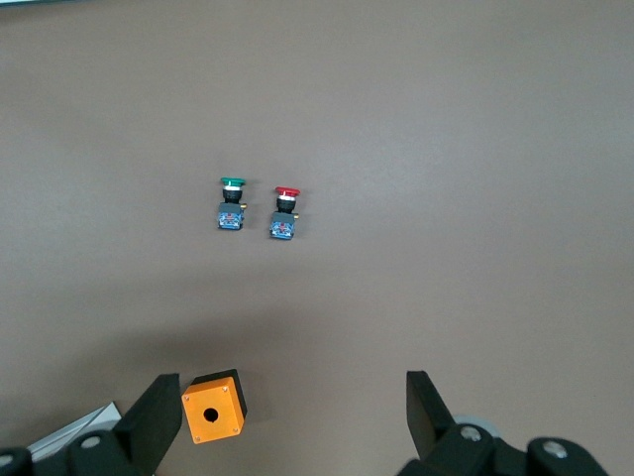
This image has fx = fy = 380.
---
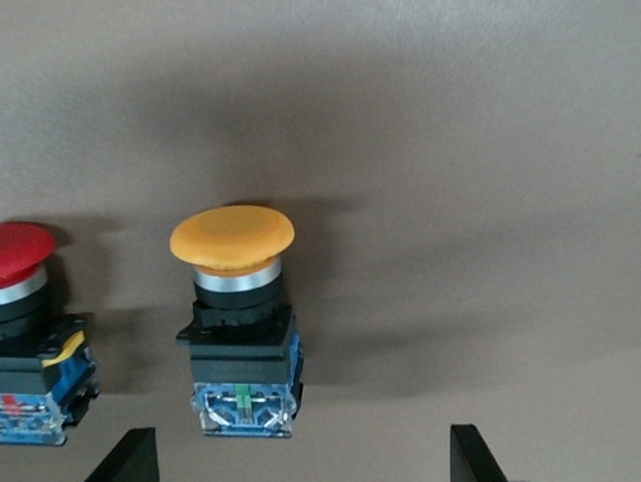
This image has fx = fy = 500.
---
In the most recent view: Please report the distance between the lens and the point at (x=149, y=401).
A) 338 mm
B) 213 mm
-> B
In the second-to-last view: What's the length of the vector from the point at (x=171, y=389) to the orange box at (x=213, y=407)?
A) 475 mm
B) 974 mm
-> A
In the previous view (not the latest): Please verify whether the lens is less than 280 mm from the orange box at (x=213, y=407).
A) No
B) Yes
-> A
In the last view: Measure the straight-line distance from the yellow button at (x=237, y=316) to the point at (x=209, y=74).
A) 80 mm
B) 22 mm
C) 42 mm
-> A
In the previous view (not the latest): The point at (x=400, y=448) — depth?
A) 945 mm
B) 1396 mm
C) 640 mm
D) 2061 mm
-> C
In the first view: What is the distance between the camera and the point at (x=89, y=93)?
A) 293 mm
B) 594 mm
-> B
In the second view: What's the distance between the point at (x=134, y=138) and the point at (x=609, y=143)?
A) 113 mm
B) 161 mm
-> B
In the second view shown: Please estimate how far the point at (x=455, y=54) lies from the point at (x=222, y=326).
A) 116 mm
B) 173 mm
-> A
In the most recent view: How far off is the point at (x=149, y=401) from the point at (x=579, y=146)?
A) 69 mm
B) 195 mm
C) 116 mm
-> B
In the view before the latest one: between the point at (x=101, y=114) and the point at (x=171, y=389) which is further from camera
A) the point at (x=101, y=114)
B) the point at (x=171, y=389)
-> A
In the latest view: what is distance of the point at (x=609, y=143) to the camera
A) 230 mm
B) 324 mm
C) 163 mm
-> C
